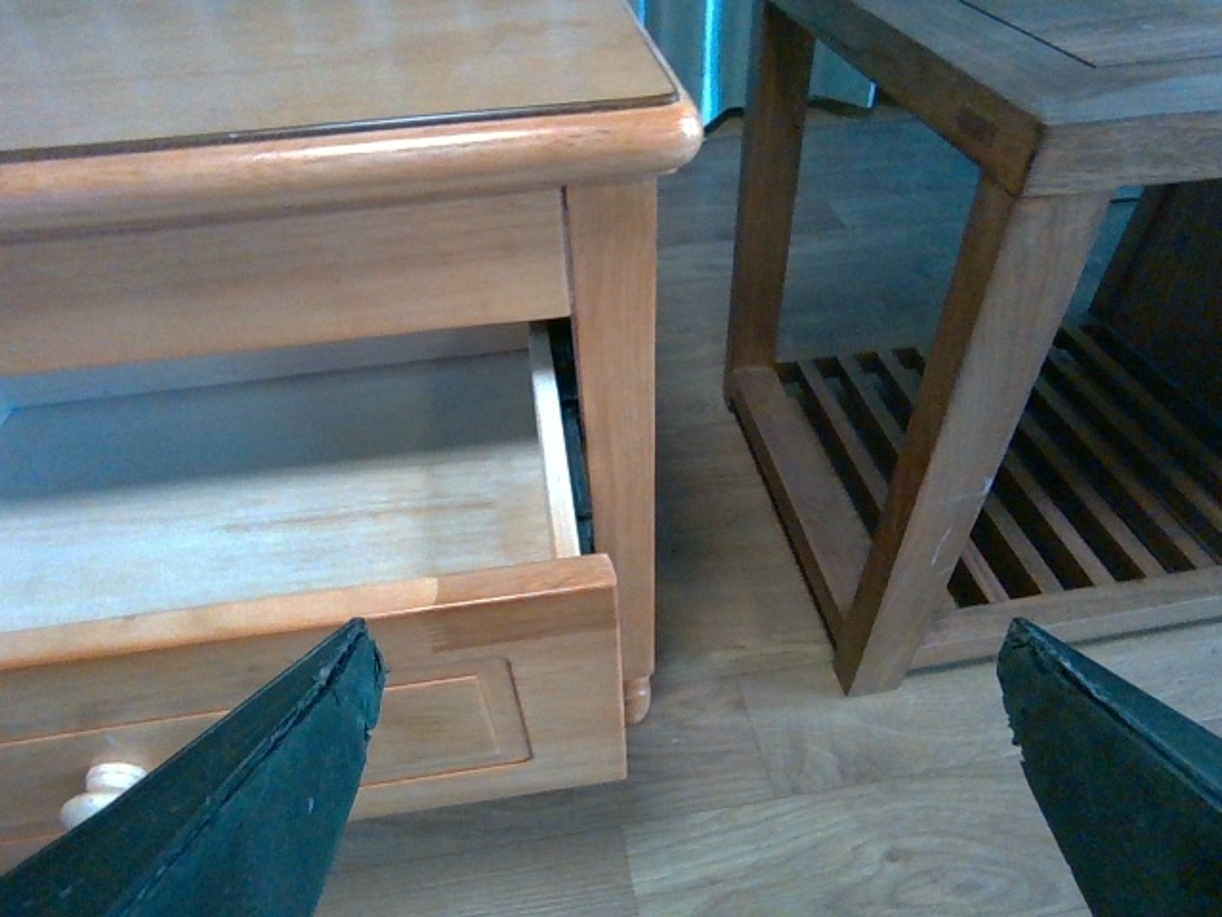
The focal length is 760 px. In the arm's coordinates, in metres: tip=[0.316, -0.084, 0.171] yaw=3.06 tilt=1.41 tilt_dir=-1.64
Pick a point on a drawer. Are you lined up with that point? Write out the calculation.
Drawer: pixel (480, 652)
Going straight down, the gripper lands: below the picture
Gap right in the picture ≈ -0.059 m
Gap up in the picture ≈ 0.091 m
Picture right, in the arm's axes = (cos(yaw), sin(yaw)) = (cos(3.06), sin(3.06)) = (-0.997, 0.082)
Picture up, in the arm's axes = (-sin(yaw), cos(yaw)) = (-0.082, -0.997)
Move = gap right × picture right + gap up × picture up = -0.059 × (-0.997, 0.082) + 0.091 × (-0.082, -0.997) = (0.051, -0.096) m
Goal = tip + move = (0.316, -0.084) + (0.051, -0.096) = (0.367, -0.180) m
Length of the move = √(0.051² + (-0.096)²) = 0.109 m
Lined up (within 0.02 m)? 0.109 ≥ 0.02, so no
